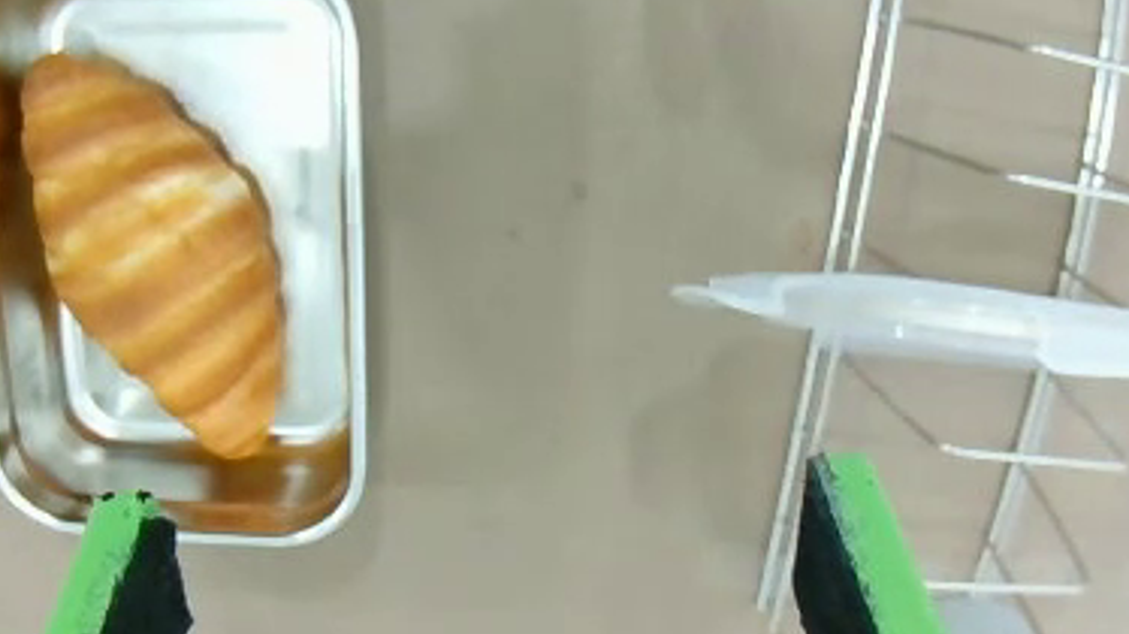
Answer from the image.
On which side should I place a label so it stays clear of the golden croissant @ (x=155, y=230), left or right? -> right
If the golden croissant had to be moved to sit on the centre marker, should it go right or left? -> right
